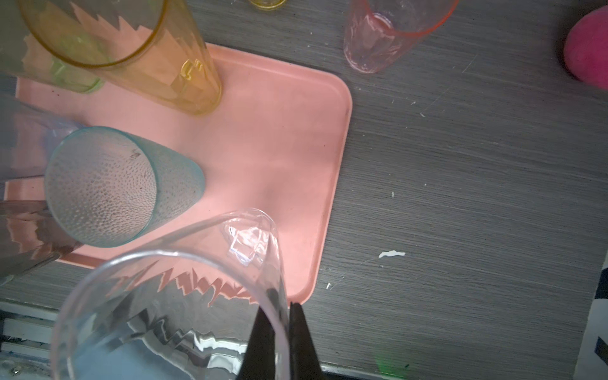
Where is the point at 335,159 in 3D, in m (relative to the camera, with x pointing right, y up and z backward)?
(0.055, 0.038, -0.263)

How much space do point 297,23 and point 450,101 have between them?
0.209 m

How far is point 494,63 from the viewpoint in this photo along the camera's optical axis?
0.859 feet

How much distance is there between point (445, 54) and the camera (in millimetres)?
260

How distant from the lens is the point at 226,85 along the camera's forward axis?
10.07 inches

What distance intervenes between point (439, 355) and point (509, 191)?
222mm

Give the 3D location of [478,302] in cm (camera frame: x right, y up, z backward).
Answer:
(25.0, -13.7, -28.1)

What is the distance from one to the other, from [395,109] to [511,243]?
0.739ft

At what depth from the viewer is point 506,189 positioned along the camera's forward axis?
0.893 feet

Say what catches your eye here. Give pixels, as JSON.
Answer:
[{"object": "clear glass", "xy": [171, 296]}]

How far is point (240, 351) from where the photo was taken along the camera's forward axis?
135 mm

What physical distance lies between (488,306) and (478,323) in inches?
1.00

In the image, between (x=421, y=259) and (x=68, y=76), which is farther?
(x=421, y=259)

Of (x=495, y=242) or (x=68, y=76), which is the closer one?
(x=68, y=76)

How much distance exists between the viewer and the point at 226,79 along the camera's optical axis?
25.5cm

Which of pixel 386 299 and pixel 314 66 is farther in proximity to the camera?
pixel 386 299

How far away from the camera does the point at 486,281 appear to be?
279 mm

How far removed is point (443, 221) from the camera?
27.4 cm
